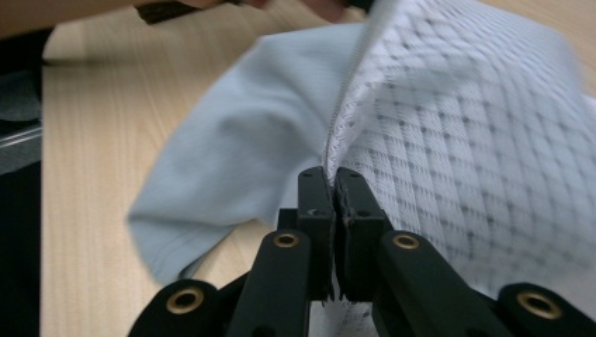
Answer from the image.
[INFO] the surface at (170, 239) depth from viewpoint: 7.0 inches
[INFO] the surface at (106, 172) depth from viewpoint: 8.2 inches
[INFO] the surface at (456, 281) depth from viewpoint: 2.2 inches
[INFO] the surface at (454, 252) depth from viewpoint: 5.4 inches
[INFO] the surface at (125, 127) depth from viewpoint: 9.1 inches
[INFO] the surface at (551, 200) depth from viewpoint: 5.0 inches
